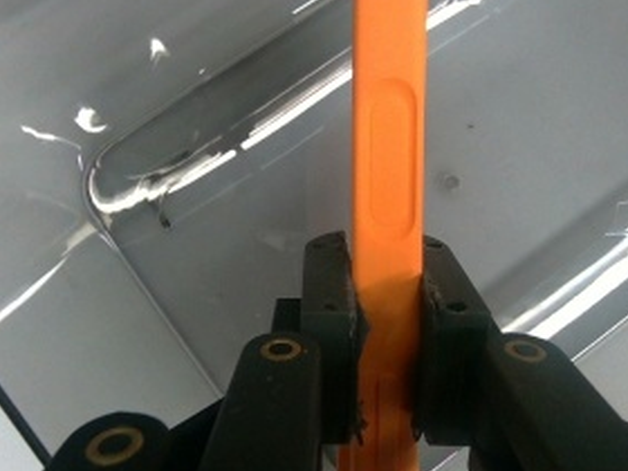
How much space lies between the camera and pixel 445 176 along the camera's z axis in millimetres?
182

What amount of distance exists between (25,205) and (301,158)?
9.9 cm

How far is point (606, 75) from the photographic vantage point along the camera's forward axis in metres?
0.19

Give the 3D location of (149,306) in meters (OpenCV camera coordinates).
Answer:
(-0.059, 0.025, 0.175)

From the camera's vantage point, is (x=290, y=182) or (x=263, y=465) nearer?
(x=263, y=465)

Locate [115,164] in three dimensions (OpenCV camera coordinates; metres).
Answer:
(-0.071, -0.025, 0.177)

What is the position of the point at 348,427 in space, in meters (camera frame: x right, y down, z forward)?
(0.006, 0.032, 0.080)

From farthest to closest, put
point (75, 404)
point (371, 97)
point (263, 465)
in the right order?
point (75, 404) → point (371, 97) → point (263, 465)

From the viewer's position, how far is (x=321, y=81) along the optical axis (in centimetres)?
18.2

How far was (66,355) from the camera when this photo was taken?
0.569 ft

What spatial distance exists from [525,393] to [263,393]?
0.112ft

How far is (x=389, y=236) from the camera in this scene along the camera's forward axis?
0.09 meters

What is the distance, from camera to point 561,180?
0.18 meters

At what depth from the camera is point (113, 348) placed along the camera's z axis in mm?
174

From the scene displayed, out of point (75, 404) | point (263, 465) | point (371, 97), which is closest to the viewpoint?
point (263, 465)

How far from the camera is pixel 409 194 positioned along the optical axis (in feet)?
0.28

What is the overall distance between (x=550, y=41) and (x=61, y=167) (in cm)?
19.0

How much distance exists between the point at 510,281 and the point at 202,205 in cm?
11.8

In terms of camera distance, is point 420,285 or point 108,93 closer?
point 420,285

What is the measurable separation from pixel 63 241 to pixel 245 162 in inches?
2.76

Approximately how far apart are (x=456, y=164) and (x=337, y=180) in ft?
0.15

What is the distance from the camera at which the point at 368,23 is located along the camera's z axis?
84 millimetres

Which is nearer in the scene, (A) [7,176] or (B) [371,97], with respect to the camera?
(B) [371,97]
